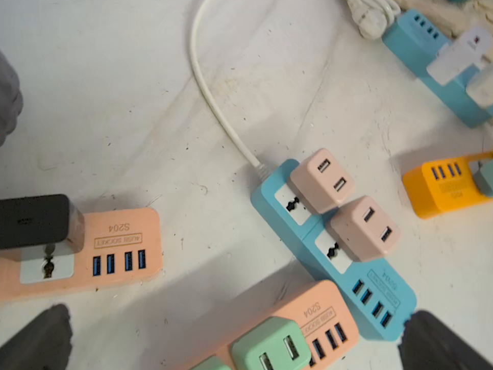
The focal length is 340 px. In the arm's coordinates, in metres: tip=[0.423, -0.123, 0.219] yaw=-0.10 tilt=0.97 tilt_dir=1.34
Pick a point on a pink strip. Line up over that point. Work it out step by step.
Pink strip: pixel (321, 317)
Spot straight below the gripper: (191, 331)
Gap right in the image ≈ 0.099 m
Gap up in the image ≈ 0.010 m
Image right, in the arm's axes = (cos(yaw), sin(yaw)) = (cos(-0.10), sin(-0.10)) = (0.995, -0.100)
Image up, in the arm's axes = (-sin(yaw), cos(yaw)) = (0.100, 0.995)
Move = gap right × image right + gap up × image up = 0.099 × (0.995, -0.100) + 0.010 × (0.100, 0.995) = (0.100, 0.000) m
New position = tip + move = (0.423, -0.123) + (0.100, 0.000) = (0.523, -0.123) m
Distance to move = √(0.100² + 0.000²) = 0.100 m
Lined up before moving (within 0.02 m)? 0.100 ≥ 0.02, so no
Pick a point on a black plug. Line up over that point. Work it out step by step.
Black plug: pixel (24, 221)
Spot straight below the gripper: (191, 331)
Gap right in the image ≈ -0.108 m
Gap up in the image ≈ 0.053 m
Image right, in the arm's axes = (cos(yaw), sin(yaw)) = (cos(-0.10), sin(-0.10)) = (0.995, -0.100)
Image up, in the arm's axes = (-sin(yaw), cos(yaw)) = (0.100, 0.995)
Move = gap right × image right + gap up × image up = -0.108 × (0.995, -0.100) + 0.053 × (0.100, 0.995) = (-0.102, 0.064) m
New position = tip + move = (0.423, -0.123) + (-0.102, 0.064) = (0.321, -0.059) m
Distance to move = √((-0.102)² + 0.064²) = 0.120 m
Lined up before moving (within 0.02 m)? 0.120 ≥ 0.02, so no
